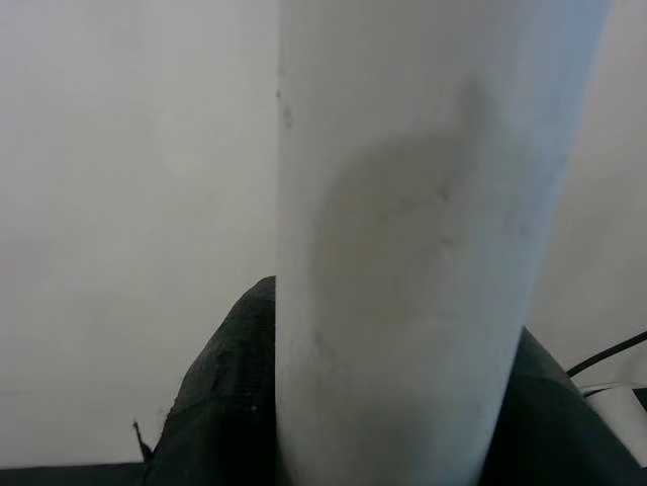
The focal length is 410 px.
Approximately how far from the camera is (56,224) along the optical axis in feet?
0.887

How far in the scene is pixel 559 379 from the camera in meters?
0.065

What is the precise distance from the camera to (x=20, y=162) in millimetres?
250

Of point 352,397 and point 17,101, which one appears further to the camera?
point 17,101

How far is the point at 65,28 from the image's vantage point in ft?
0.724

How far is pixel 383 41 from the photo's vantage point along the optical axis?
1.82 inches

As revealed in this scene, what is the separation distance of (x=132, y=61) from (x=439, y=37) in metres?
0.238

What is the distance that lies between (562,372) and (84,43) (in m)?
0.269

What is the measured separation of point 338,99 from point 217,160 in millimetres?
228

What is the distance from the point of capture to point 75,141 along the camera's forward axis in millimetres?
249

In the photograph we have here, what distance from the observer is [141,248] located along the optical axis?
0.286 meters

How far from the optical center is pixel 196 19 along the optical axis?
0.225 m

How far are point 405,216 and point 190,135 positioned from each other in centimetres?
23.3

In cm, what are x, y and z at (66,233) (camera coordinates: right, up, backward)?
(-17.6, 0.7, -27.4)

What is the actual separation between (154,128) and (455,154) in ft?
0.795

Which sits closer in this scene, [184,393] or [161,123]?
[184,393]

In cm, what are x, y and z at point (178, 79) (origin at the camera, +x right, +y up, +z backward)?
(-8.8, 9.6, -23.9)

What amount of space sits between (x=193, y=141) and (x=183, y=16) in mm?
69

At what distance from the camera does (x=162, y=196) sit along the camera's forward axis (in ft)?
0.888

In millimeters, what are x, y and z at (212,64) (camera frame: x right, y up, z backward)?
(-67, 104, -237)

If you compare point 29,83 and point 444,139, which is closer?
point 444,139
